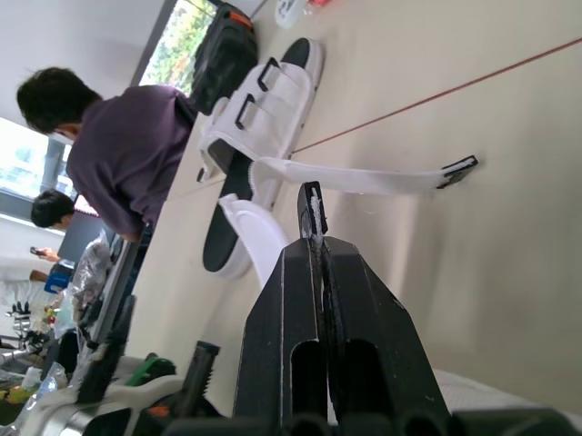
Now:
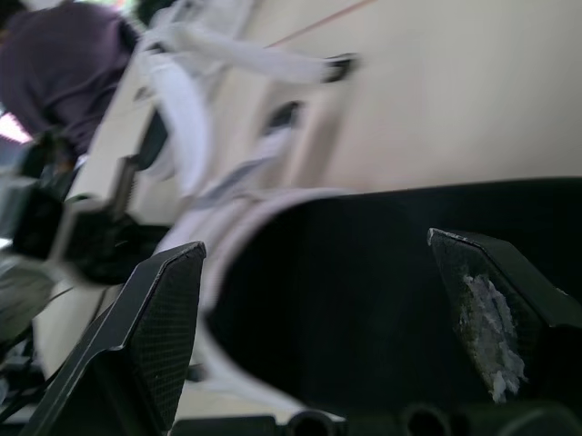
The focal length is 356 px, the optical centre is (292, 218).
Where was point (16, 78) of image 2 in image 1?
[90, 164]
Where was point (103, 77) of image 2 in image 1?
[163, 153]
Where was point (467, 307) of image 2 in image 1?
out of view
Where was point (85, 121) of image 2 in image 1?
[149, 195]
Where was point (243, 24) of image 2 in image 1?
[306, 110]
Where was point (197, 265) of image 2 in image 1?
on the gripper
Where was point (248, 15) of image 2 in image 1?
[310, 101]
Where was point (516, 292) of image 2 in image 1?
on the gripper
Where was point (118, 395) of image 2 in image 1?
on the gripper
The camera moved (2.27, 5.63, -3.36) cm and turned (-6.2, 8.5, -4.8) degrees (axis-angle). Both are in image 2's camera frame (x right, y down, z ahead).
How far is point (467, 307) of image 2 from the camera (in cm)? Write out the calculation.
Match in image 1: out of view, so can't triangulate
Depth by eye ≈ 8.2 cm
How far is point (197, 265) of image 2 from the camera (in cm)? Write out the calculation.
Match in image 1: it moves with the camera, so can't triangulate
Depth by eye ≈ 10.2 cm
